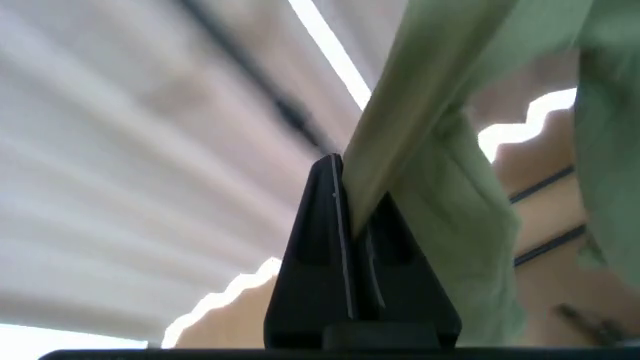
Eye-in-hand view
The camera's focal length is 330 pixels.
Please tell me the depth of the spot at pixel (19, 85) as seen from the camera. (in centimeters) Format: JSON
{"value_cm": 58.2}
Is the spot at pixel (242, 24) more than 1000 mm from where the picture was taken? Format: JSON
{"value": false}
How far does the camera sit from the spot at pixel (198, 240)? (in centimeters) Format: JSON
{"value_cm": 104.9}
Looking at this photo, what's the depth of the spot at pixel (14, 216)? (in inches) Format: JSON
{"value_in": 30.6}
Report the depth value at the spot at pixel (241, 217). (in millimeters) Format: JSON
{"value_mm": 1015}
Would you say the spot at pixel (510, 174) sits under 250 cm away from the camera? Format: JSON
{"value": true}
